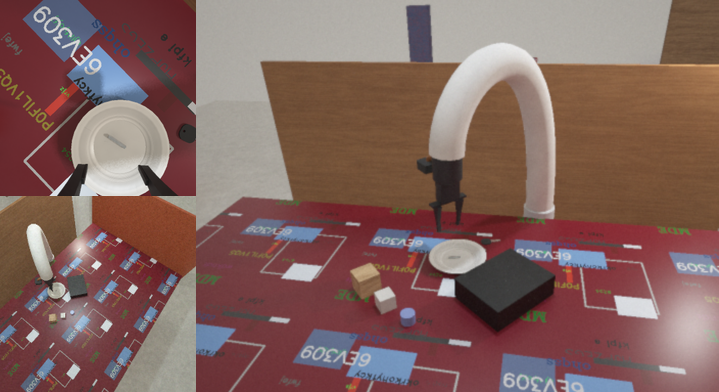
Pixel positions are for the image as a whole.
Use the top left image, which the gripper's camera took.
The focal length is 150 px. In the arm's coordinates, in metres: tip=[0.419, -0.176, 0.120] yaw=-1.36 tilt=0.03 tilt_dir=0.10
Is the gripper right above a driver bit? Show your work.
Driver bit: pixel (117, 141)
Going straight down, the gripper lands at: (108, 139)
Gap right in the image ≈ 0.012 m
Gap up in the image ≈ -0.002 m
Image right, in the arm's axes = (cos(yaw), sin(yaw)) = (cos(-1.36), sin(-1.36)) = (0.209, -0.978)
Image up, in the arm's axes = (-sin(yaw), cos(yaw)) = (0.978, 0.209)
Move = gap right × image right + gap up × image up = 0.012 × (0.209, -0.978) + (-0.002) × (0.978, 0.209) = (0.001, -0.012) m
New position = tip + move = (0.419, -0.176) + (0.001, -0.012) = (0.420, -0.188) m
Length of the move = √(0.001² + (-0.012)²) = 0.012 m
Lined up (within 0.02 m)? 0.012 < 0.02, so yes
